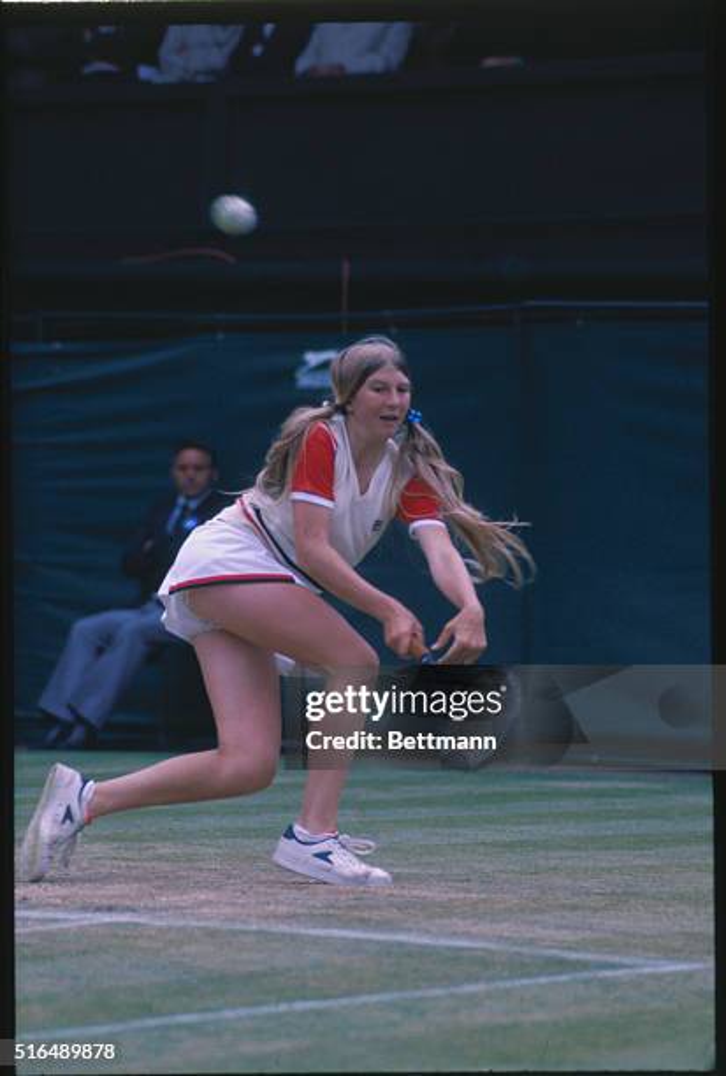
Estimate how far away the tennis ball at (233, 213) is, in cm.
1347.7
